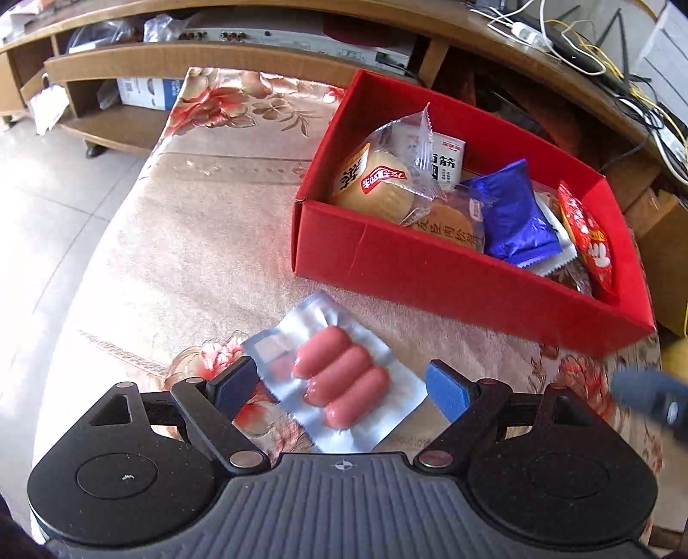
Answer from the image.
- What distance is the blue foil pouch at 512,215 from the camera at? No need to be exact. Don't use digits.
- Eight inches.
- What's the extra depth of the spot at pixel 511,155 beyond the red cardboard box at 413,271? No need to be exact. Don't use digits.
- Four inches.
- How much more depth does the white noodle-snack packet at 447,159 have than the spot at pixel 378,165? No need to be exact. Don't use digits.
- Four inches.
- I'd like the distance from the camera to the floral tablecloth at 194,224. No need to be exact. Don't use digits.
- Eight inches.
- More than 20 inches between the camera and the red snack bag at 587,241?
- No.
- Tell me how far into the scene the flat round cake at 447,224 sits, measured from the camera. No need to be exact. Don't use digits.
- Eight inches.
